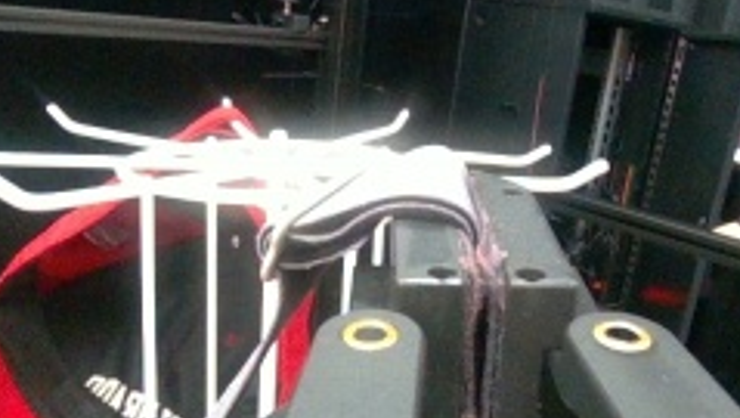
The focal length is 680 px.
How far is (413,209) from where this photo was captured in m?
0.106

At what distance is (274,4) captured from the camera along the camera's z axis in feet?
4.820

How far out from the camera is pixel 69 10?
45.28 inches

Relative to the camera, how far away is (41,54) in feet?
3.877

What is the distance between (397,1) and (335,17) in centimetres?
19.8

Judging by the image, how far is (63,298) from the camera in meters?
0.400

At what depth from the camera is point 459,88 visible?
5.745 feet

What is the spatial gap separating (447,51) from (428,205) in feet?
5.552

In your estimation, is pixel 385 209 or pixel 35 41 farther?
pixel 35 41

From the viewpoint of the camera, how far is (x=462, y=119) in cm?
174.9

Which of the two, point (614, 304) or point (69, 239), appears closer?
point (69, 239)

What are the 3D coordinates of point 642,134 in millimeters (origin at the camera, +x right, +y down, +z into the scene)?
(782, -213, 1901)

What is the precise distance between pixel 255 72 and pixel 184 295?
110.9 cm

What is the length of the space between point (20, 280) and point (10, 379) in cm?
5.7

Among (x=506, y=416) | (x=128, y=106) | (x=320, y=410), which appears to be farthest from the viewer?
(x=128, y=106)

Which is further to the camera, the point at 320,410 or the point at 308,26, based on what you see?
the point at 308,26

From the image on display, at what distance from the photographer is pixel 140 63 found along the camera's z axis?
1299 millimetres

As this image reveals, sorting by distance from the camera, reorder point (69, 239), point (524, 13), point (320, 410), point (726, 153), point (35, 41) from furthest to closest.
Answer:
1. point (524, 13)
2. point (726, 153)
3. point (35, 41)
4. point (69, 239)
5. point (320, 410)

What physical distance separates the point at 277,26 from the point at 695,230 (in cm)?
93.9

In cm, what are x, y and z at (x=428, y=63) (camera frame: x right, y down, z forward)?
(15.2, -37.2, 171.1)

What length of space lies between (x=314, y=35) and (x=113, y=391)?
118.9 centimetres

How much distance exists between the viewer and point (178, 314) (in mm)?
420

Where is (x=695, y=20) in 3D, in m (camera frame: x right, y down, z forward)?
(0.882, -0.513, 1.786)
